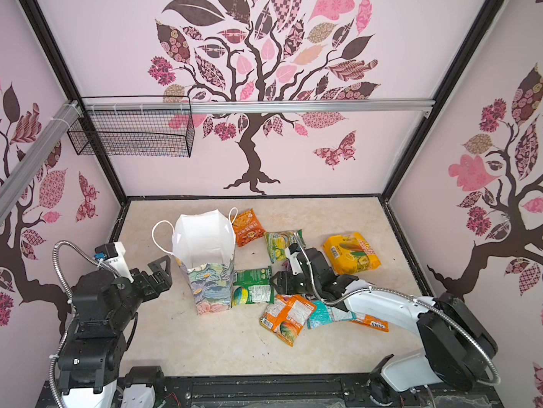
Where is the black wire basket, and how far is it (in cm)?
(152, 132), 81.4 cm
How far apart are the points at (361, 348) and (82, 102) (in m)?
1.18
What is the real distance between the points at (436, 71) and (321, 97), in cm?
36.2
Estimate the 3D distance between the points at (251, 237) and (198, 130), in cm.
44.4
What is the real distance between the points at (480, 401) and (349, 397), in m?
0.35
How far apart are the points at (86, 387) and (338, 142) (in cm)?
108.8
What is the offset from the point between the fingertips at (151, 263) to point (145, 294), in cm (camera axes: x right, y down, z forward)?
1.5, 5.2, -8.7
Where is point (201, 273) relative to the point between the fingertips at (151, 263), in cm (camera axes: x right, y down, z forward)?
11.0, 3.4, 6.4
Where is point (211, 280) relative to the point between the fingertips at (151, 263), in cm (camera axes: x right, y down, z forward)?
13.1, 6.3, 10.8
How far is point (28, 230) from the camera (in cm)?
72.9
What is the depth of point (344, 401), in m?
0.74
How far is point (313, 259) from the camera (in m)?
0.68
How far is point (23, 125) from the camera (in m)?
0.71
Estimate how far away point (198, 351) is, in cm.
82.8
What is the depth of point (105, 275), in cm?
47.3
